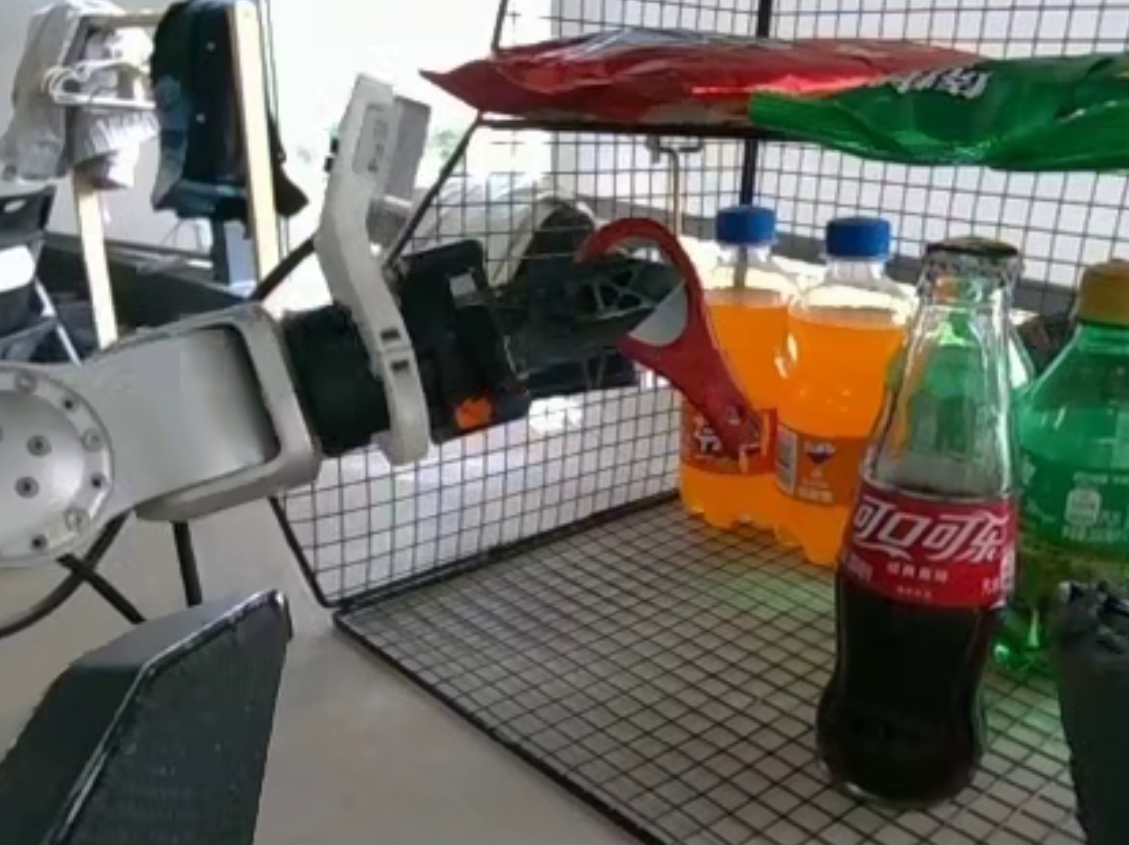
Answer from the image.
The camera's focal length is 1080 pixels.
**How wide should I open the fingers to get around the red label at (914, 549)?**
3.2 centimetres

